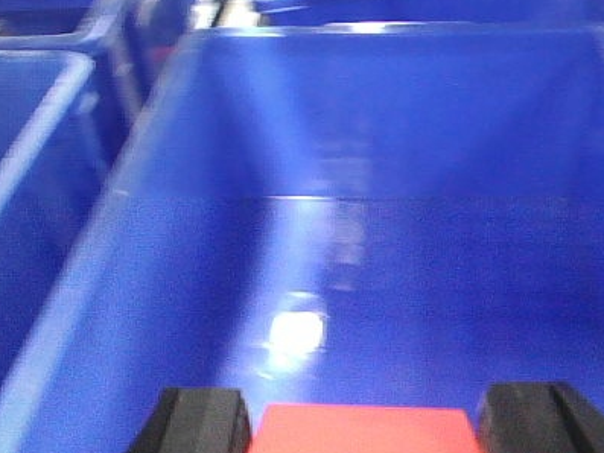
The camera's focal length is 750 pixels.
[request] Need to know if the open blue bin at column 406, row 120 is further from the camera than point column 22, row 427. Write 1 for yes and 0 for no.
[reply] 1
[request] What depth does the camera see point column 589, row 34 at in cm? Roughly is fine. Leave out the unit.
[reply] 60
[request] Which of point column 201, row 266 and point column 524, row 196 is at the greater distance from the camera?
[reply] point column 524, row 196
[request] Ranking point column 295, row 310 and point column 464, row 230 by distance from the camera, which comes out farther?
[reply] point column 464, row 230
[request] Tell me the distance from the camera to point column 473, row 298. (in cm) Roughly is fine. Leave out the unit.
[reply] 60
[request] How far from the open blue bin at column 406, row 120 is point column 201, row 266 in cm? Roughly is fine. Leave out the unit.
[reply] 20
